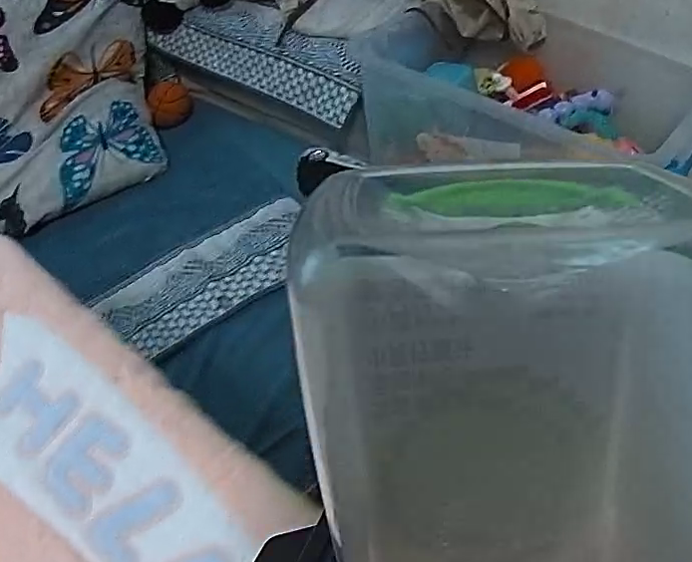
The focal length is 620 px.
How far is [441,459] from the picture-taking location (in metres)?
0.07

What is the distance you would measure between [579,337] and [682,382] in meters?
0.01

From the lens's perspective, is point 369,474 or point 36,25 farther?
point 36,25

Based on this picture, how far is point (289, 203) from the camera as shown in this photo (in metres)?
0.94

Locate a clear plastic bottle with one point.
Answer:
(533,444)

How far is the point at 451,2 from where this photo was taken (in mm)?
866

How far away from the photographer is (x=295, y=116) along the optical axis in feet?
3.31

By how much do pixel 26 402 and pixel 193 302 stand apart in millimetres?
474

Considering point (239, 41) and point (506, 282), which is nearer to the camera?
point (506, 282)

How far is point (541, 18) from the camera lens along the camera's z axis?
813 millimetres

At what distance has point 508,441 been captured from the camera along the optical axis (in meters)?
0.07

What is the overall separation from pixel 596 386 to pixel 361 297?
29mm

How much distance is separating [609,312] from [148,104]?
117.5cm

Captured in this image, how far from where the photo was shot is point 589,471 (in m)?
0.07

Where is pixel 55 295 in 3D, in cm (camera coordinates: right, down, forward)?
(-21.0, 0.6, 40.3)

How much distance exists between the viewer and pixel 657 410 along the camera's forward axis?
0.07 metres

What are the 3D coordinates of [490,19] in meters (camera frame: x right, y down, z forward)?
(0.199, -0.401, 0.857)

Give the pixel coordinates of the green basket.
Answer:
(502, 198)

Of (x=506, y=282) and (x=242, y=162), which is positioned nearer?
(x=506, y=282)
